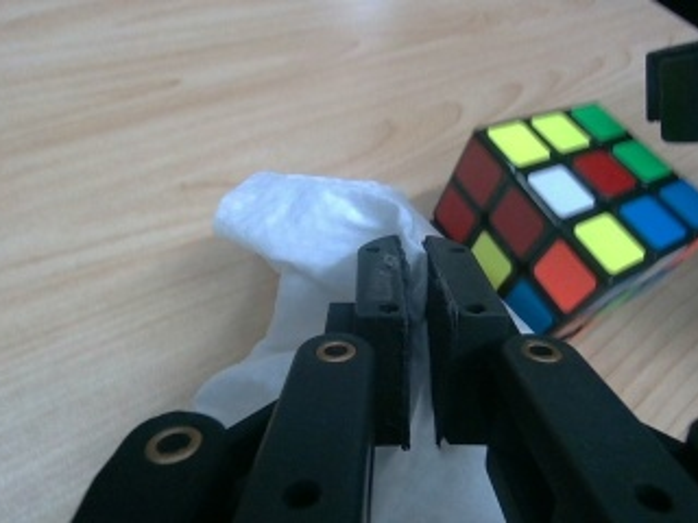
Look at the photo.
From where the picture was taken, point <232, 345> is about 142 mm away.
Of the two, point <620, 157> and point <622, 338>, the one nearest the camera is point <620, 157>.
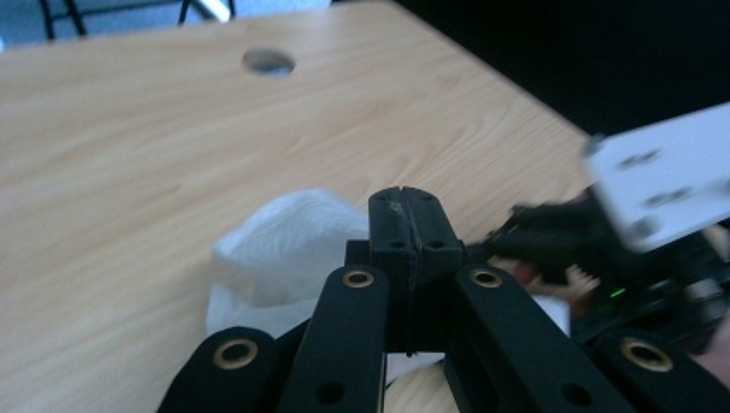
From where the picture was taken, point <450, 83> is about 418 mm away.
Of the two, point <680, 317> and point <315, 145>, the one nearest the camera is point <680, 317>.
